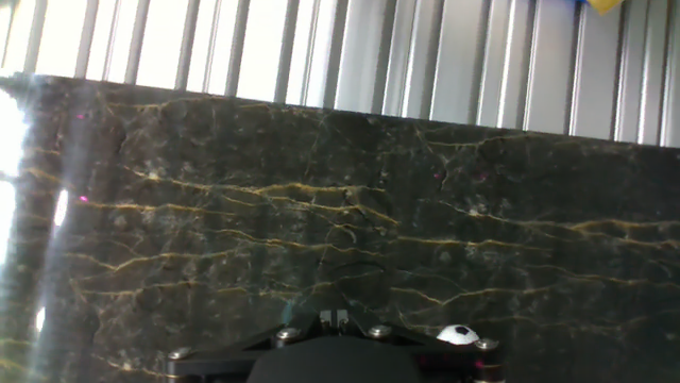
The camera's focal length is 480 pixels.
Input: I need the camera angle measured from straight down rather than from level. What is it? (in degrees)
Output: 5
